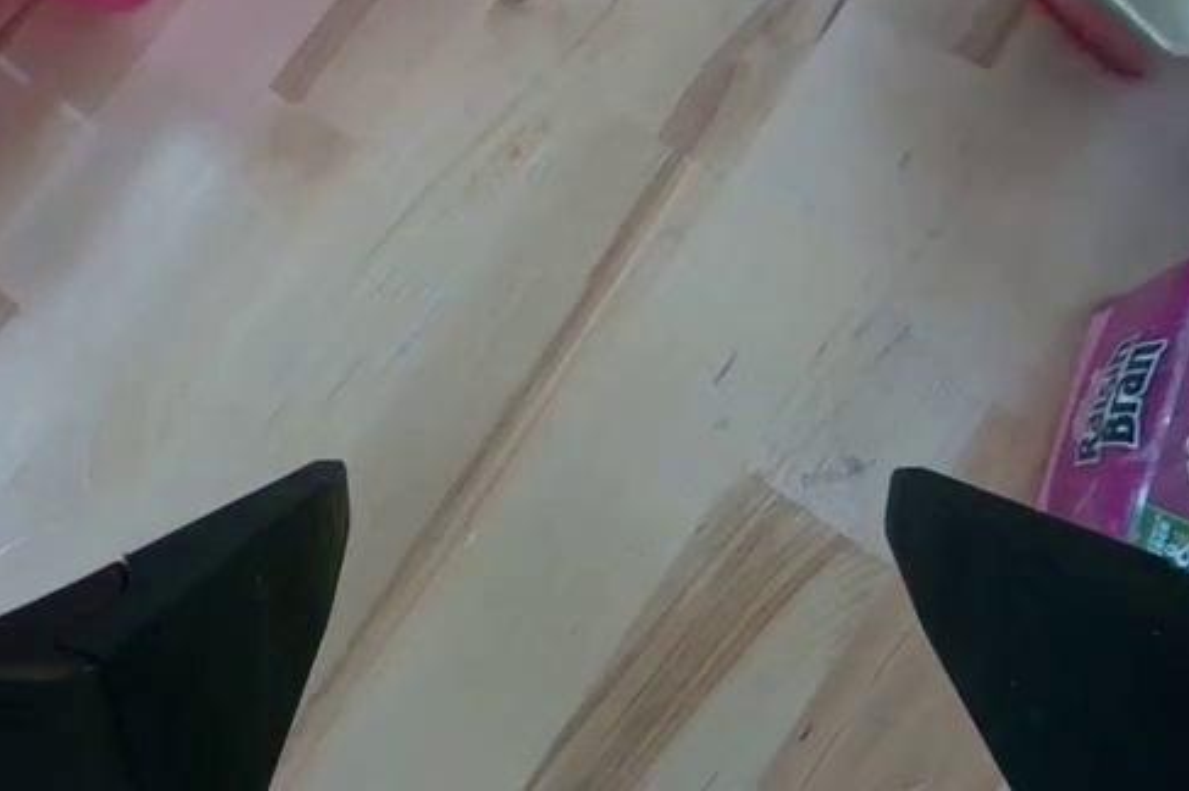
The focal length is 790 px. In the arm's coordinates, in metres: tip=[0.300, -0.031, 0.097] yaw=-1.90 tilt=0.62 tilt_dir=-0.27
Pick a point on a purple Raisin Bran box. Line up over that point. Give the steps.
Purple Raisin Bran box: pixel (1185, 472)
Where the gripper would land: (606, 532)
Offset right in the picture ~ 0.110 m
Offset up in the picture ~ 0.008 m
Picture right, in the arm's axes = (cos(yaw), sin(yaw)) = (cos(-1.90), sin(-1.90)) = (-0.323, -0.946)
Picture up, in the arm's axes = (-sin(yaw), cos(yaw)) = (0.946, -0.323)
Move = offset right * picture right + offset up * picture up = 0.110 * (-0.323, -0.946) + 0.008 * (0.946, -0.323) = (-0.028, -0.107) m
Goal = tip + move = (0.300, -0.031) + (-0.028, -0.107) = (0.272, -0.138) m
Length of the move = sqrt((-0.028)**2 + (-0.107)**2) = 0.111 m
Already lined up (within 0.02 m)? 0.111 >= 0.02, so no
